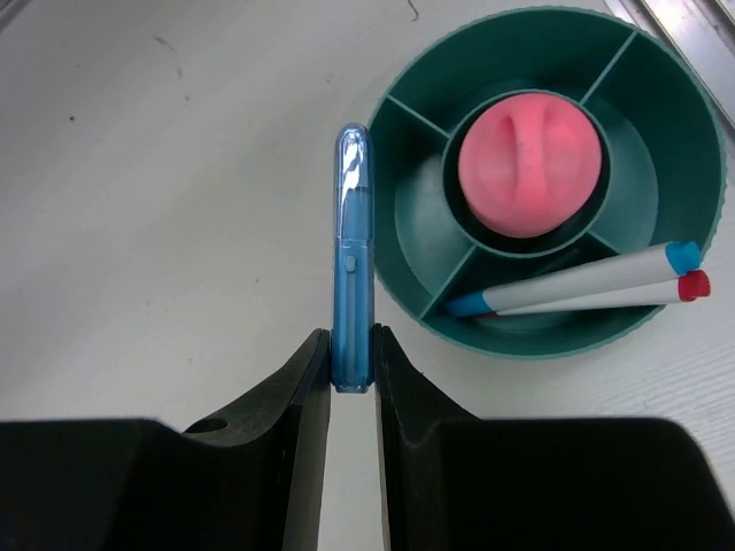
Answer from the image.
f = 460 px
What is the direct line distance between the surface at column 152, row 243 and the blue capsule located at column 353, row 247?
roughly 28.2cm
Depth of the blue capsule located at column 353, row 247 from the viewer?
roughly 13.6cm
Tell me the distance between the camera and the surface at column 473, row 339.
roughly 21.6cm
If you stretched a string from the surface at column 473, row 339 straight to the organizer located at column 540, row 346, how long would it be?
roughly 3.0cm
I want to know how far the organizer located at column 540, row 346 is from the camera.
roughly 20.9cm
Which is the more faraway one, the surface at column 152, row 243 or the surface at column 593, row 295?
the surface at column 152, row 243
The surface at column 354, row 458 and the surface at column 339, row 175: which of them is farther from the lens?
the surface at column 354, row 458
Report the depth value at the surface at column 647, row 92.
roughly 19.9cm
